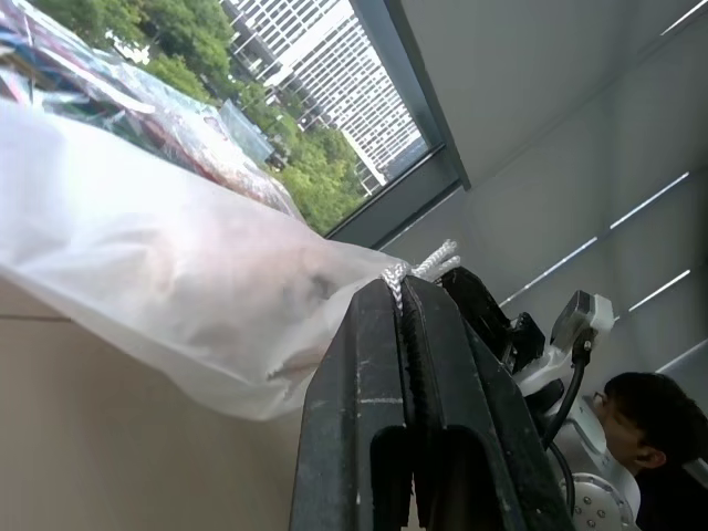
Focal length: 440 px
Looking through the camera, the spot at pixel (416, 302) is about 8.2 cm away.
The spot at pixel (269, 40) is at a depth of 120.0 cm.
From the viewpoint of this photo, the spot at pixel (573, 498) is 27.5 cm away.
